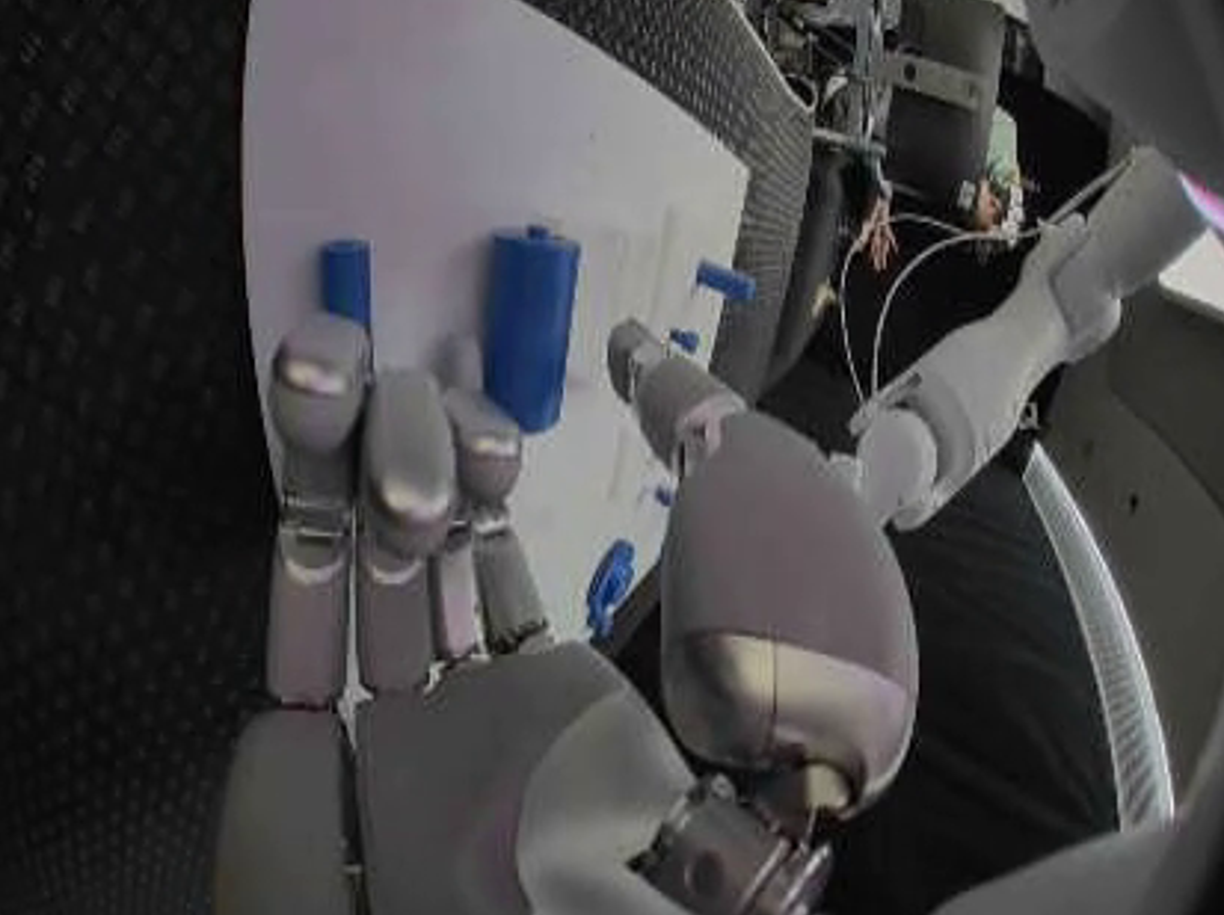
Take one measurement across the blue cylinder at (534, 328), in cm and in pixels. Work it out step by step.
True span ≈ 3.0 cm
Edge pixels: (486, 323), (569, 333)
Apparent span = √((569 − 486)² + (333 − 323)²) = 84 px
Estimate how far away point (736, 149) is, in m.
0.30
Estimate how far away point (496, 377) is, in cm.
14.6
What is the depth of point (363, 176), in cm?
10.2
